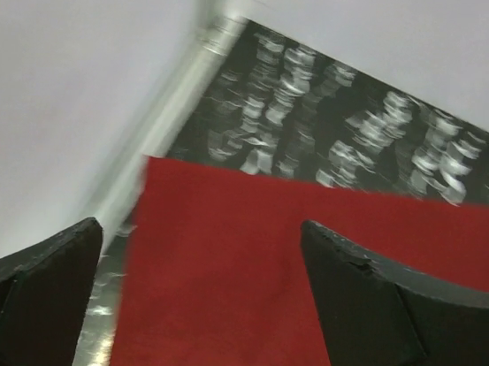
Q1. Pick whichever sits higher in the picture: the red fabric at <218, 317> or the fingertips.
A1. In the picture, the fingertips appear higher than the red fabric at <218, 317>.

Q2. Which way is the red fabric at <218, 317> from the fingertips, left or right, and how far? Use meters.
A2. 0.015 meters right or so.

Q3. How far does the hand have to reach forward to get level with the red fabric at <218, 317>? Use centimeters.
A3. Close to 6.0 centimeters.

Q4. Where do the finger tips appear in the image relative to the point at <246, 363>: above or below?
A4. The finger tips appear above the point at <246, 363> in the image.

